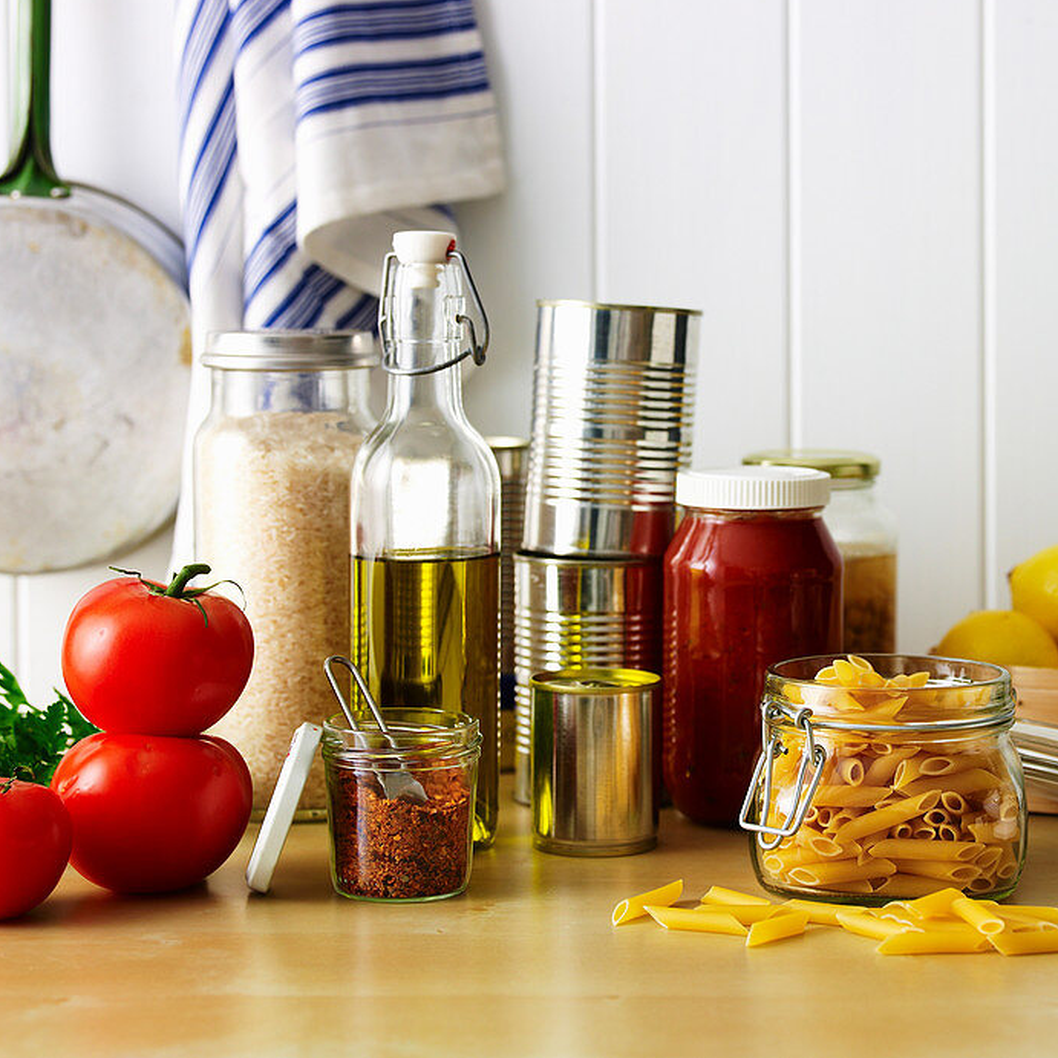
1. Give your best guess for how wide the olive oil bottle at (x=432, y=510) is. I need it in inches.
2.5 inches
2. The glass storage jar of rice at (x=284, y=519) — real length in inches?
8.7 inches
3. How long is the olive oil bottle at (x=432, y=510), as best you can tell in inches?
10.7 inches
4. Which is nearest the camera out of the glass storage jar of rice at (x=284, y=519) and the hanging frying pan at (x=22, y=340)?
the glass storage jar of rice
